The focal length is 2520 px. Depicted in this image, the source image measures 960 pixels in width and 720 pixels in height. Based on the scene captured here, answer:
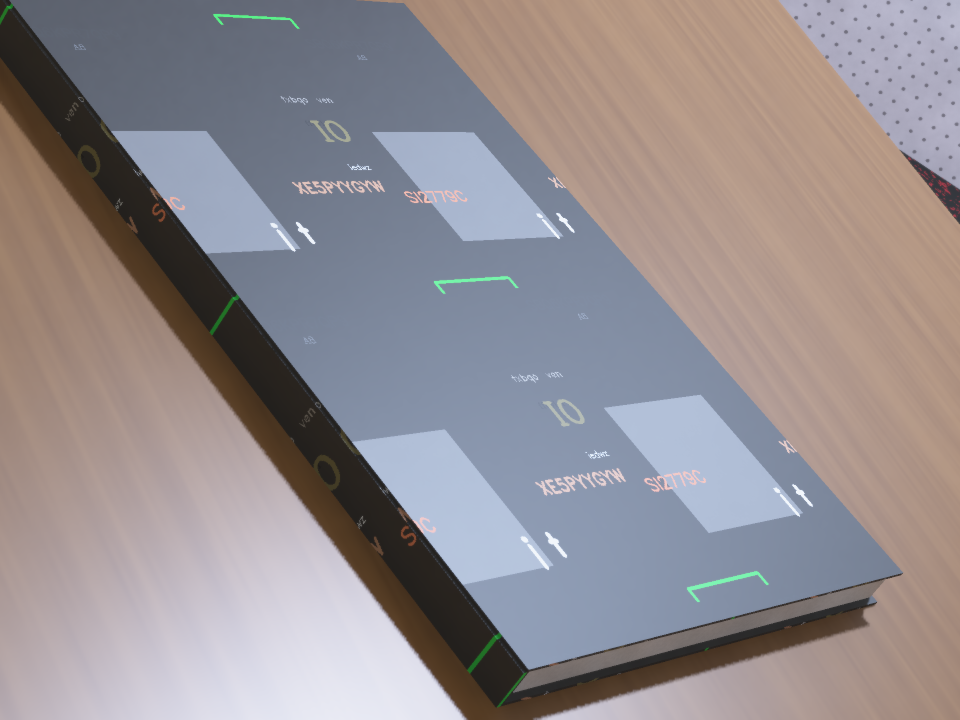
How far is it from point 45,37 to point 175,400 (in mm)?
121

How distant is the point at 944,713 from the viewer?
669mm

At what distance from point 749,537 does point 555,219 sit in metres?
0.125

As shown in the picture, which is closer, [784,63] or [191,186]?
[191,186]

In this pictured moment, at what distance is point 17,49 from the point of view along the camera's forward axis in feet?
2.149

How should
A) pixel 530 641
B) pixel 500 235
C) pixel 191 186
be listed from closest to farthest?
pixel 530 641
pixel 191 186
pixel 500 235

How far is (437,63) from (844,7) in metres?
2.881

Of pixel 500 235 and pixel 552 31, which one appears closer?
pixel 500 235

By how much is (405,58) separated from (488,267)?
9.8 cm

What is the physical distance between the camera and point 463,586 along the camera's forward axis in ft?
1.874

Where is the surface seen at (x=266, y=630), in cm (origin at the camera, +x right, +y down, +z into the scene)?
(-4.6, 5.8, 54.3)

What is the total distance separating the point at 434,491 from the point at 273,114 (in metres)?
0.144

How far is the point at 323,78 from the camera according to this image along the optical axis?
2.361ft

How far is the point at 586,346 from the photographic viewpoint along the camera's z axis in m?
0.685

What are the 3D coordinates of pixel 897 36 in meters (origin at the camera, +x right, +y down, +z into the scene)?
(0.591, -0.458, 3.576)

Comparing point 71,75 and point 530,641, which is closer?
point 530,641

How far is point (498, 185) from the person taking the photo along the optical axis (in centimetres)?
72.9

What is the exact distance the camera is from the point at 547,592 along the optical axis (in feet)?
1.927

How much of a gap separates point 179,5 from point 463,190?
0.311 ft

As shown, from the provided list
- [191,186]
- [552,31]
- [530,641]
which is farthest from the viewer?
[552,31]

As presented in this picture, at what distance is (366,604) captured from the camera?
569mm

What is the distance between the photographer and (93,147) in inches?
25.15

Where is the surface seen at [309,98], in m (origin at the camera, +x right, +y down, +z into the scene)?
(-0.048, -0.073, 0.706)
